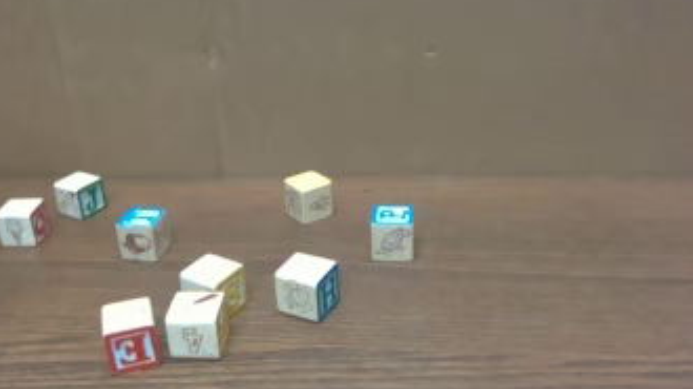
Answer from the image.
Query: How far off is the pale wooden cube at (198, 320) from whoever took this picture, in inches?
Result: Approximately 15.6 inches.
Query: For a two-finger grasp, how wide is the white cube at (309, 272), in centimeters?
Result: 4.1 centimeters or so.
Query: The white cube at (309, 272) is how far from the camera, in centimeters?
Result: About 43.3 centimeters.
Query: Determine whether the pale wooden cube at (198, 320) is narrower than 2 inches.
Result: yes
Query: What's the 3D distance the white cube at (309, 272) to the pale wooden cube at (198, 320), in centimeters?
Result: Straight line: 8.0 centimeters.
